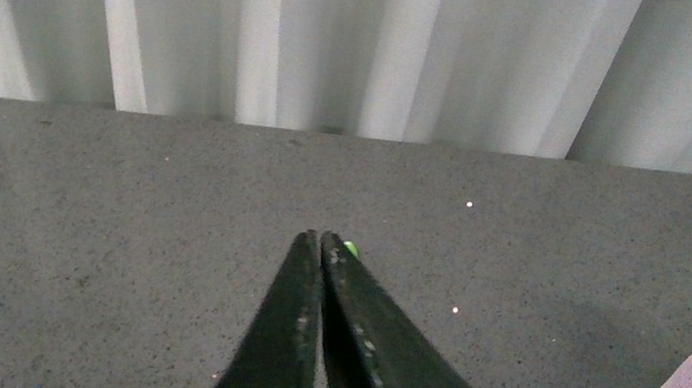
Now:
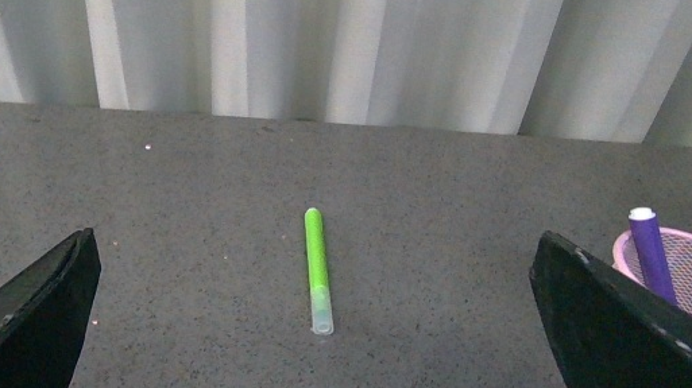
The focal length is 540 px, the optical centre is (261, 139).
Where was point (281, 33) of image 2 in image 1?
[316, 39]
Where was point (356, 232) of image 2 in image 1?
[395, 271]
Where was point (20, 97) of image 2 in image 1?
[31, 94]
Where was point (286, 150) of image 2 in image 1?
[316, 168]
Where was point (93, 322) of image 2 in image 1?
[105, 372]
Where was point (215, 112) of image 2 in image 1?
[239, 120]
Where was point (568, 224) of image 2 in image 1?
[628, 270]
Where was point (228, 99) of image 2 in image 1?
[254, 106]
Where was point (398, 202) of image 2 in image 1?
[440, 236]
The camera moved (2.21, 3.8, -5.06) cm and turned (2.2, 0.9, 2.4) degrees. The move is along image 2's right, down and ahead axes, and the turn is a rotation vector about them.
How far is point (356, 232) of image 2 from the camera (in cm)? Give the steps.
Match in image 1: (395, 271)
Lens distortion: small
With the camera's turn undone = (395, 271) rotated by (-2.2, -0.9, -2.4) degrees = (393, 287)
Shift in y = 287 - 232 = 55 px
Pixels from centre = 287 - 139 = 148 px
Depth = (focal length * move down - pixels from centre * move ahead) / shift = (540 * 3.8 - 148 * (-5.06)) / 55 = (2052 - (-748.88)) / 55 = 2800.88 / 55 = 50.9 cm
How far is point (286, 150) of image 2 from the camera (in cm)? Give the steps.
Match in image 1: (316, 168)
Lens distortion: small
With the camera's turn undone = (316, 168) rotated by (-2.2, -0.9, -2.4) degrees = (309, 187)
Shift in y = 187 - 150 = 37 px
Pixels from centre = 187 - 139 = 48 px
Depth = (focal length * move down - pixels from centre * move ahead) / shift = (540 * 3.8 - 48 * (-5.06)) / 37 = (2052 - (-242.88)) / 37 = 2294.88 / 37 = 62.0 cm
